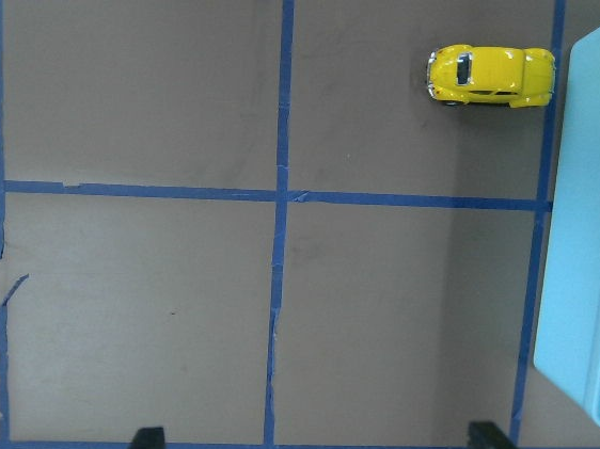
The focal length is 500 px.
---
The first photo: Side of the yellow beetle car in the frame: right.
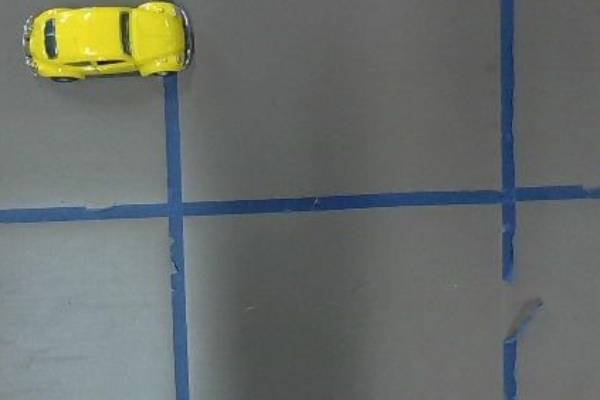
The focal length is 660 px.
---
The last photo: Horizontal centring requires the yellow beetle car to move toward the right.
